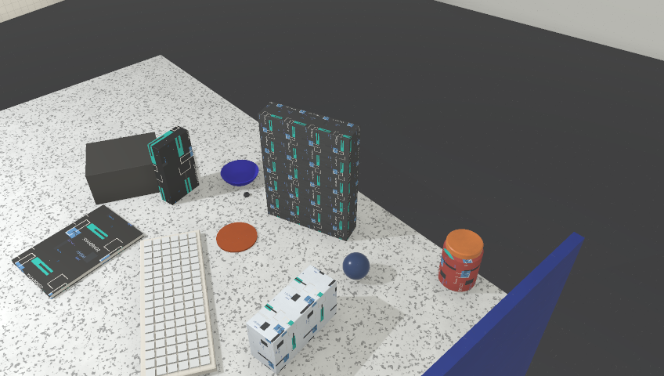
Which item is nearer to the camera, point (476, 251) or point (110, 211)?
point (476, 251)

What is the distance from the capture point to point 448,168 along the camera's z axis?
2.41 metres

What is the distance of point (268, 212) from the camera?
1.28 m

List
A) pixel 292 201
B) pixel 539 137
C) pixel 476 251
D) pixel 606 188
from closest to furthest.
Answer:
pixel 476 251
pixel 292 201
pixel 606 188
pixel 539 137

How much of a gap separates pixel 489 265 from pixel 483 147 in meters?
0.73

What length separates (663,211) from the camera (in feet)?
7.23

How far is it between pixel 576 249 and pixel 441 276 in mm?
282

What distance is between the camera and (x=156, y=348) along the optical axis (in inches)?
39.23

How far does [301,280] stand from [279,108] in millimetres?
356

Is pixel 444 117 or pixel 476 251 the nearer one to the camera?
pixel 476 251

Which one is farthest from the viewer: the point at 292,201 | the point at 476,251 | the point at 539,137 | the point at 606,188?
the point at 539,137

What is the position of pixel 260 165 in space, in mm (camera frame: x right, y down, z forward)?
(-187, -58, 1428)

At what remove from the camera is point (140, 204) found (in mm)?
1314

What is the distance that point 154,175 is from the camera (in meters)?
1.31

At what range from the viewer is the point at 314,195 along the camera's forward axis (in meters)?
1.18

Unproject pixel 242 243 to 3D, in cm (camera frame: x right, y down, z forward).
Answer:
(-19.9, 12.2, 121.1)

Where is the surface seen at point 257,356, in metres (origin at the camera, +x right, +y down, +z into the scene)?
(-0.135, 0.305, 0.989)

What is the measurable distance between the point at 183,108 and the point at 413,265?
34.44 inches

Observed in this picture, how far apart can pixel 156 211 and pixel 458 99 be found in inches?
77.10

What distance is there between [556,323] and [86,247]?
4.730 feet

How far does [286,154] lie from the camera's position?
114.0cm

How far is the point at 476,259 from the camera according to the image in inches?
41.53

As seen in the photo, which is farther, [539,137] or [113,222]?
[539,137]
